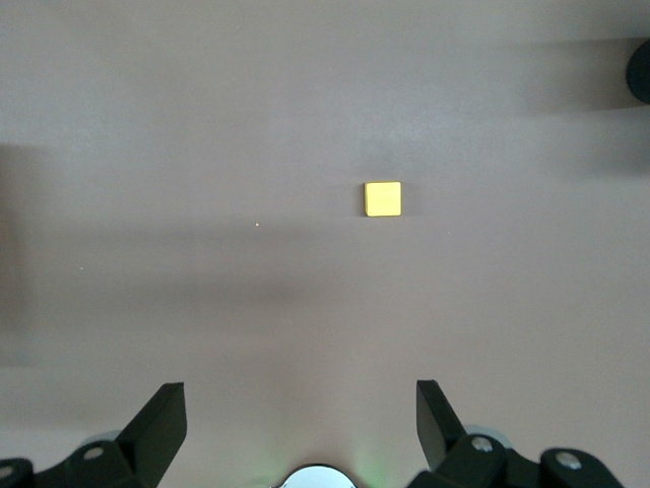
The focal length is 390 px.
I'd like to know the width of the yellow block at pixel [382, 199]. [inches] Roughly 2.1 in.
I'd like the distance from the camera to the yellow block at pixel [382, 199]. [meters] Around 0.583 m.
